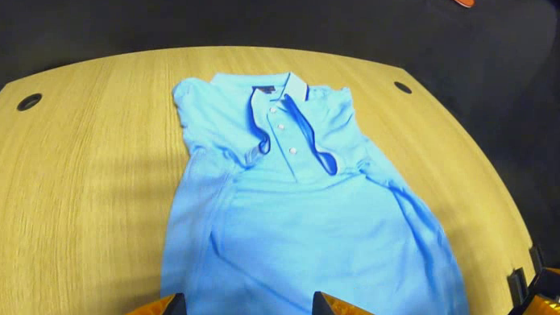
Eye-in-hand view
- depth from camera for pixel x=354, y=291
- roughly 21.7 cm
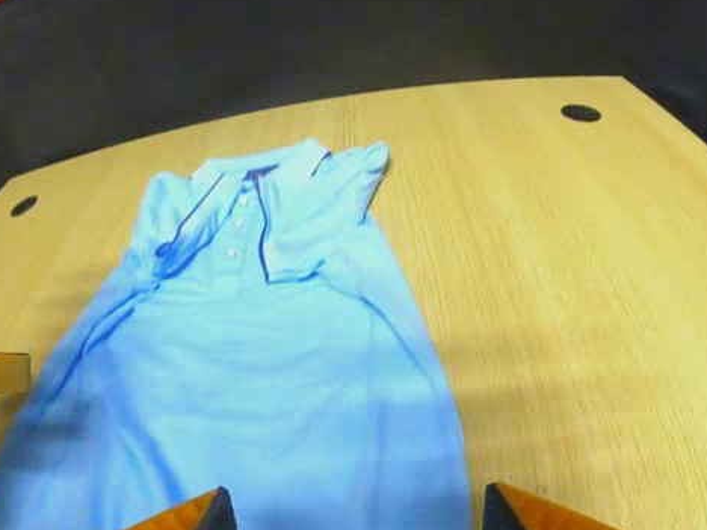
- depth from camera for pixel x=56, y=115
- roughly 65.4 cm
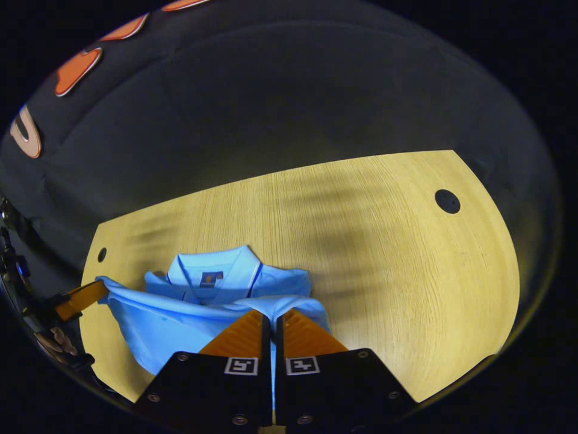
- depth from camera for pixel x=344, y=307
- roughly 20.5 cm
